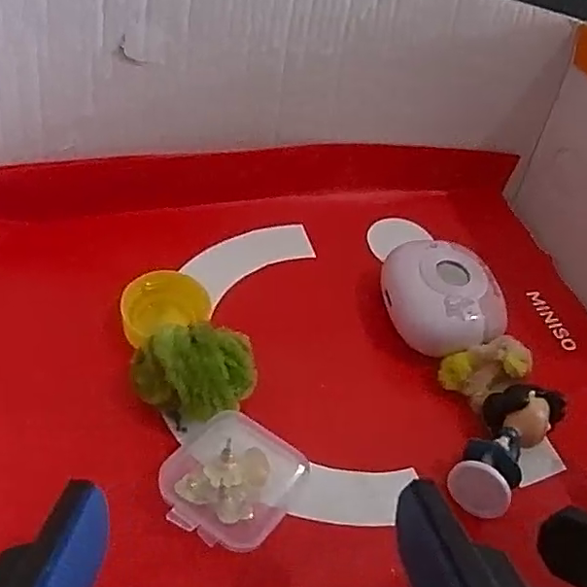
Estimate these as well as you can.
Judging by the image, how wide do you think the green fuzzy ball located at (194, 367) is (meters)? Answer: 0.036 m
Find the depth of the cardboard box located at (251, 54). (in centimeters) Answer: 21.1 cm
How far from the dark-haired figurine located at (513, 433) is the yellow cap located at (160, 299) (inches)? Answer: 4.9 in
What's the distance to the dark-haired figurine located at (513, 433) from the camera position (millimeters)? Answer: 174 mm
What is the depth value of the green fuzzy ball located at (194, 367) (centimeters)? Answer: 16.8 cm
